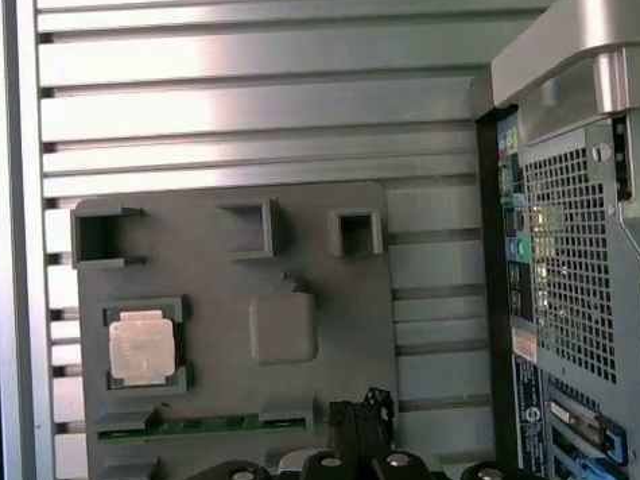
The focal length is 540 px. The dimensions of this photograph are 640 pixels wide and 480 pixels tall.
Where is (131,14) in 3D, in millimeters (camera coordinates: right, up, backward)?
(-137, 163, -377)

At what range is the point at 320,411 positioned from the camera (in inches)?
14.78

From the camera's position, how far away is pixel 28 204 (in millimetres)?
379

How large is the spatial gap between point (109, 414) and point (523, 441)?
284 millimetres

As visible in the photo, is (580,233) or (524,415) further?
(524,415)

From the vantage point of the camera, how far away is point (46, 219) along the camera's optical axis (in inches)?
14.97

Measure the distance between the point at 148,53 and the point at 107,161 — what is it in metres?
0.08

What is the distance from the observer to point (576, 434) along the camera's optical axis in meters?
0.32

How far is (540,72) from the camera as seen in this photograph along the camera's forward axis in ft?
0.85

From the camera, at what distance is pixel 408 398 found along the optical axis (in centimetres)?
38.5

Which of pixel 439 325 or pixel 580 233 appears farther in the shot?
pixel 439 325

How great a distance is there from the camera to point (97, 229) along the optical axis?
36.2cm

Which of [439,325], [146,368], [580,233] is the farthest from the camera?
[439,325]

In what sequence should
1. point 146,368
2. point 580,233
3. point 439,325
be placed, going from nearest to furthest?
point 580,233
point 146,368
point 439,325

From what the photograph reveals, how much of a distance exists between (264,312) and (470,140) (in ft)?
0.73

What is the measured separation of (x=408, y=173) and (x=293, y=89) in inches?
4.04

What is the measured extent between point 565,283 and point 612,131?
0.09 m

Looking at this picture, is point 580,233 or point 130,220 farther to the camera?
point 130,220

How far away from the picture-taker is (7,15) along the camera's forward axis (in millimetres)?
378

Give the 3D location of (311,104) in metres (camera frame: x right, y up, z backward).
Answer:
(-0.006, 0.098, -0.380)

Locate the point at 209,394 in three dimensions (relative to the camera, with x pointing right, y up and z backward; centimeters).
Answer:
(-7.7, -10.7, -37.7)

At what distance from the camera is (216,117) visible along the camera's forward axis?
38.0 cm

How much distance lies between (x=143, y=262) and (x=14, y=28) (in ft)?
0.65
